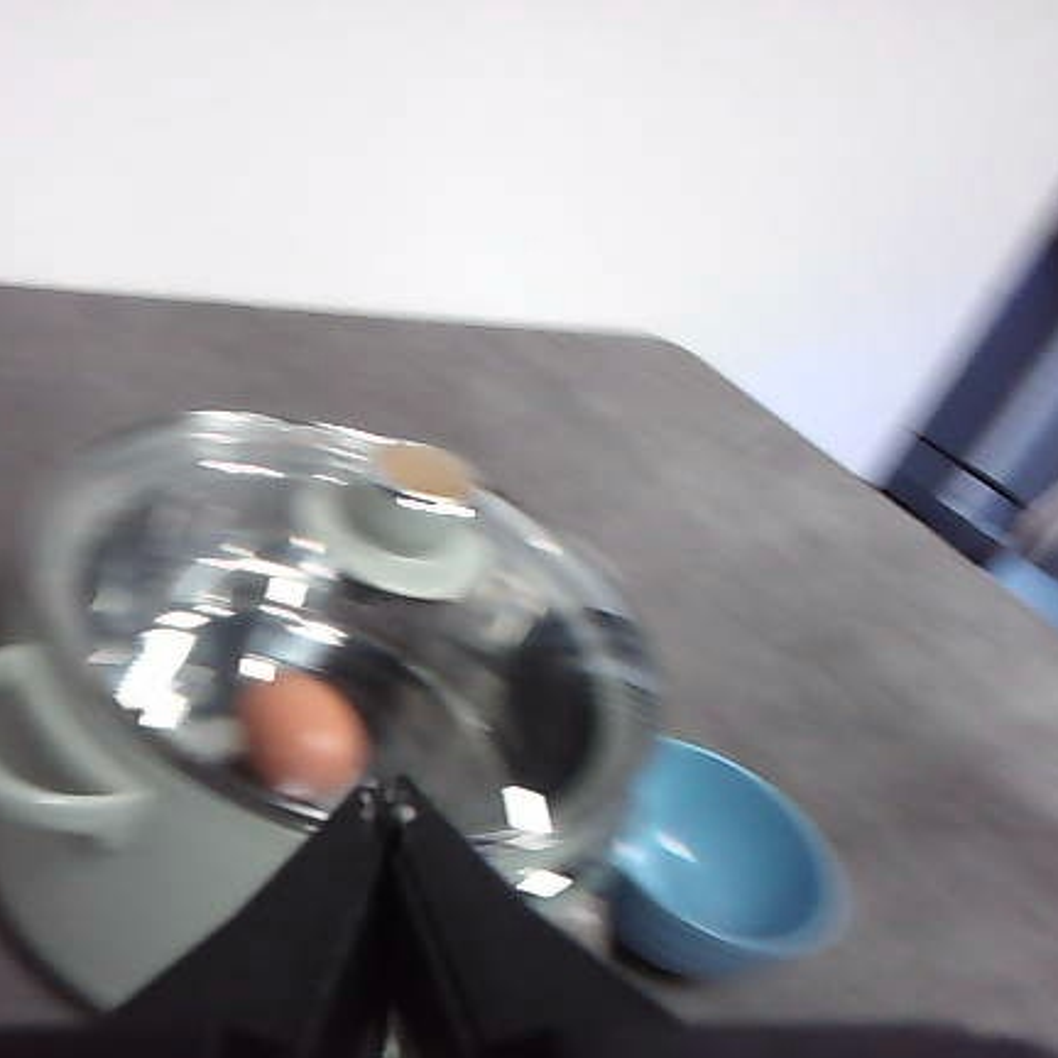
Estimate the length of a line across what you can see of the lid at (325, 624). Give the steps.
True span ~ 23.7 cm
Edge pixels: (28, 584), (647, 669)
Span in the image = sqrt((647 - 28)**2 + (669 - 584)**2) = 625 px
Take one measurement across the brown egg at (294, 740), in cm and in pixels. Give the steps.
True span ~ 4.5 cm
Edge pixels: (251, 757), (359, 716)
Span in the image = sqrt((359 - 251)**2 + (757 - 716)**2) = 116 px
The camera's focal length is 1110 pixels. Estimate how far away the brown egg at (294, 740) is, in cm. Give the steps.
Depth = focal length * true span / span in the image = 1110 * 4.5 / 116 = 43.1 cm
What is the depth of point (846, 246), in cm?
128.8
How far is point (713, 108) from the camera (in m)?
1.05
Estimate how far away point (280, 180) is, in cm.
88.6
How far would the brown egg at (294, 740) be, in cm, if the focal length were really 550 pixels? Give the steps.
Depth = focal length * true span / span in the image = 550 * 4.5 / 116 = 21.3 cm
